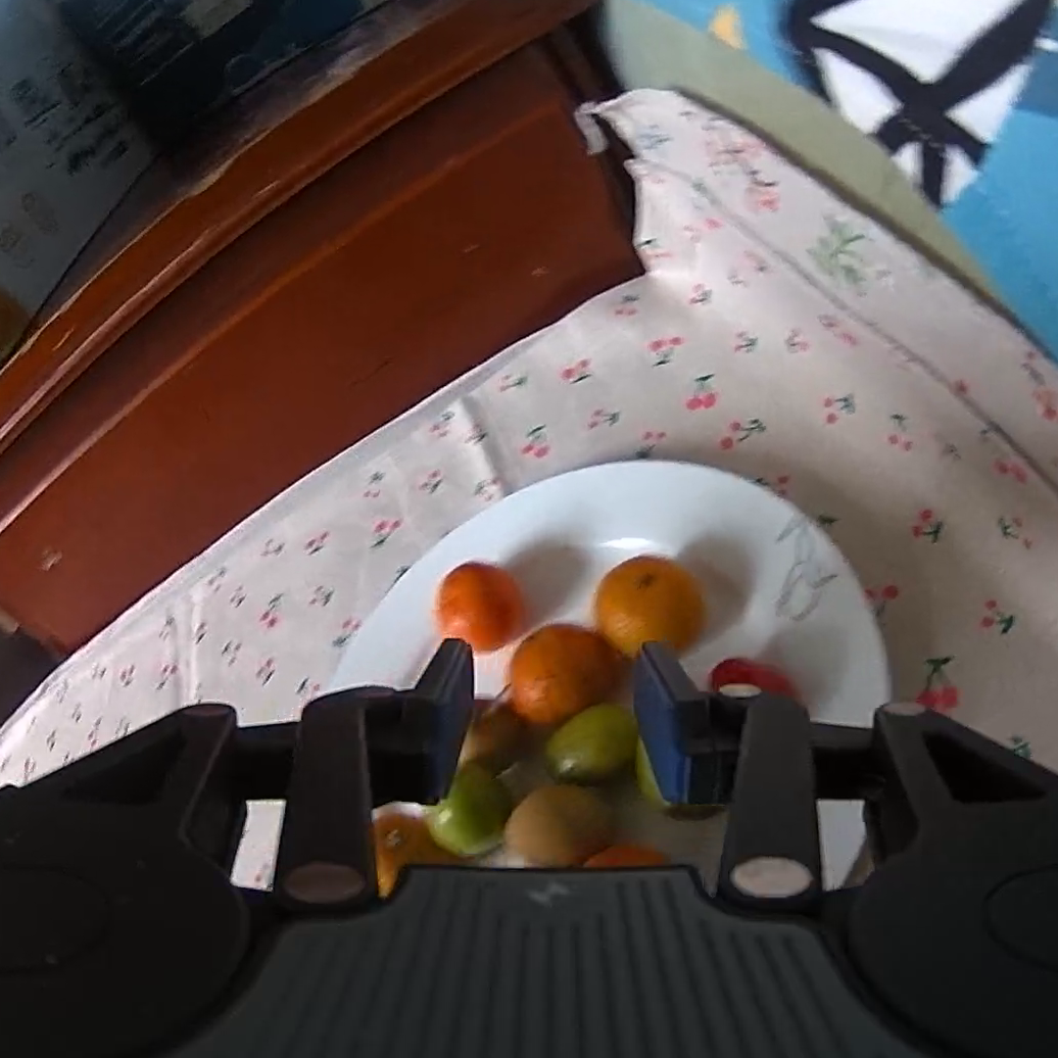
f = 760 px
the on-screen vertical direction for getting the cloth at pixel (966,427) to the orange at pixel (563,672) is down
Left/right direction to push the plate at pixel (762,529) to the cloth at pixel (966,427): right.
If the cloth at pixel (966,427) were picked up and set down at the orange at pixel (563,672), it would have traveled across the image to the left.
